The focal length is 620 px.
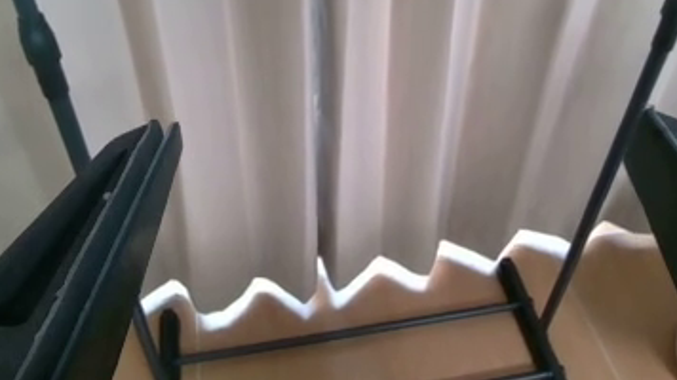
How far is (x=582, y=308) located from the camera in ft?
4.50

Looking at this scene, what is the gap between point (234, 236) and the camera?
4.048 feet

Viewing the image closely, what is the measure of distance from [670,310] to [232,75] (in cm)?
108.1

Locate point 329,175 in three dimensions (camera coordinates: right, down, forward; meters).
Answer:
(-0.014, -0.026, 1.095)

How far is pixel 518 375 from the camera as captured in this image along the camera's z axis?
1250 mm

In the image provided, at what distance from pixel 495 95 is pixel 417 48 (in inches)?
8.36

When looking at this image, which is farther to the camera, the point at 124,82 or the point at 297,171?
the point at 297,171

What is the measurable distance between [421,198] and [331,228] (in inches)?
7.16

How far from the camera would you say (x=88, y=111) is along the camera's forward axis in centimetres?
95.3

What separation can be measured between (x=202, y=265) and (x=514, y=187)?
24.91 inches

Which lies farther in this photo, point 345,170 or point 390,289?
point 390,289

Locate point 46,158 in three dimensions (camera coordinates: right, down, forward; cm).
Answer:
(-47.3, -5.2, 102.1)

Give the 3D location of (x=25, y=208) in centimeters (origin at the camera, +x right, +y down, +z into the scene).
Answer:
(-54.2, 3.0, 109.5)

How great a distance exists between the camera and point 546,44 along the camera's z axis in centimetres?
99.3

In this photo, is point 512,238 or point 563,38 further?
point 512,238

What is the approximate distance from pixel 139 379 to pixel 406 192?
2.102 ft

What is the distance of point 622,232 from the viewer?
1.49 meters

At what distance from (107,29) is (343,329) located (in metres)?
0.77

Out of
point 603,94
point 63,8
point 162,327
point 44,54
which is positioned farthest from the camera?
point 162,327

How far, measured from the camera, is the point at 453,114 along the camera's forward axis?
1083 mm

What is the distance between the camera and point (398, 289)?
4.629 feet

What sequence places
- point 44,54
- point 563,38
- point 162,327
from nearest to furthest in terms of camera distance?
point 44,54 < point 563,38 < point 162,327

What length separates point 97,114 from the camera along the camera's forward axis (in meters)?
0.96
